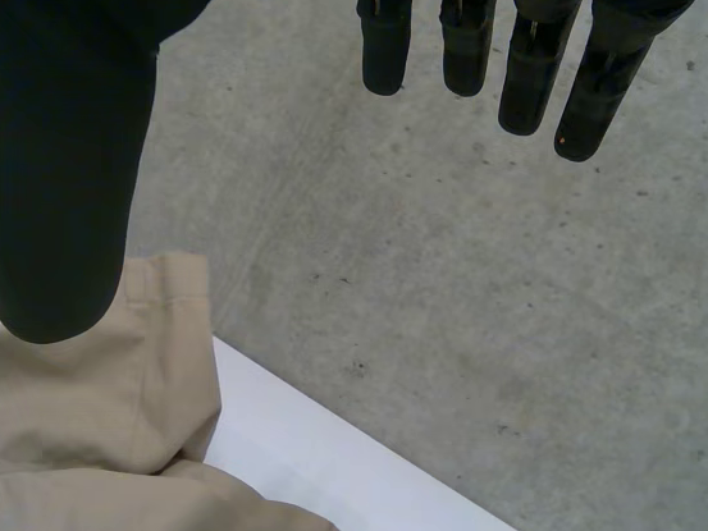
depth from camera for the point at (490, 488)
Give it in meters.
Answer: around 0.656 m
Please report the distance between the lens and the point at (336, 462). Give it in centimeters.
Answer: around 60.5 cm
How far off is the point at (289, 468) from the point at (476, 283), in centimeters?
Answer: around 31.7 cm
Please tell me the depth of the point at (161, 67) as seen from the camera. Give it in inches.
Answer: around 28.5 in
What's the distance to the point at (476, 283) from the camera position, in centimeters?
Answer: around 64.2 cm
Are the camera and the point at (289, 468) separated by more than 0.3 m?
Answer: yes
